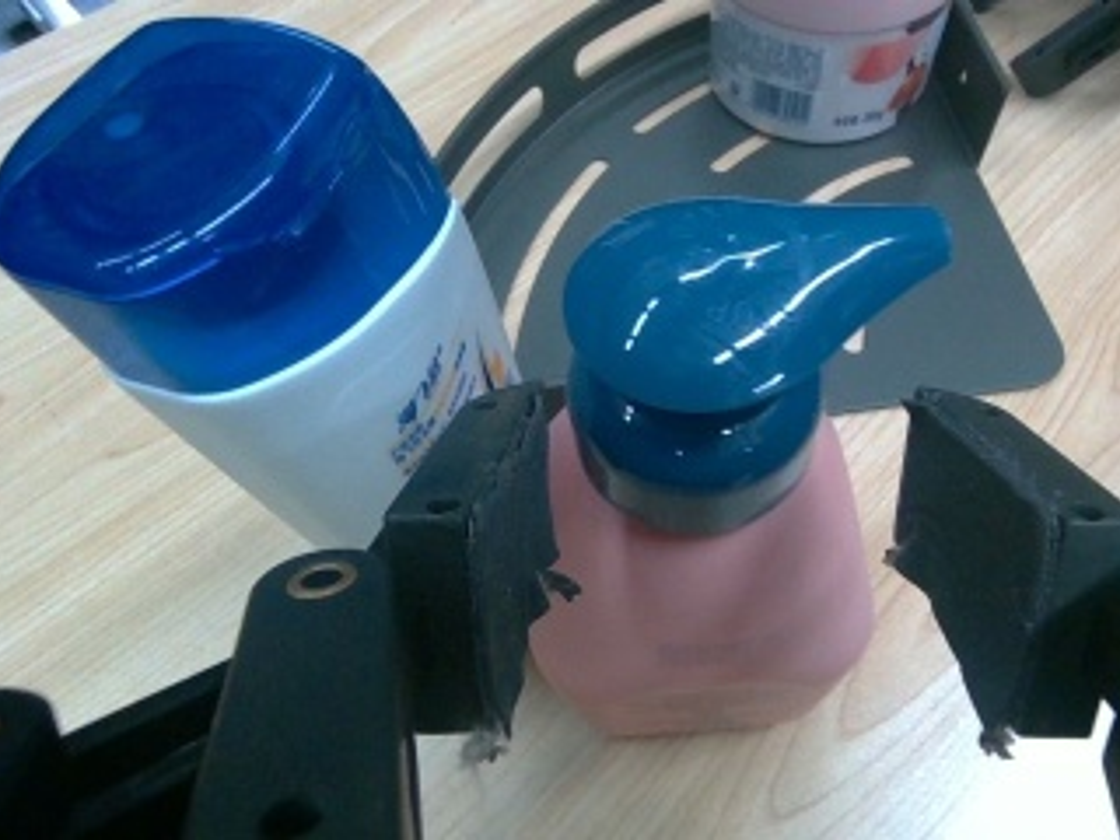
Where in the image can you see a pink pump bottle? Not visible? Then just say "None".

(x=705, y=586)

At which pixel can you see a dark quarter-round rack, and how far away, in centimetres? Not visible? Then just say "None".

(x=946, y=306), 27.0 centimetres

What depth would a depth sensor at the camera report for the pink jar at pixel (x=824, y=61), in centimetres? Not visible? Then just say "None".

about 27.6 centimetres

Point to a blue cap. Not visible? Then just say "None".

(x=285, y=316)

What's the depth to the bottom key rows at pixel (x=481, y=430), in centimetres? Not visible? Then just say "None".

None

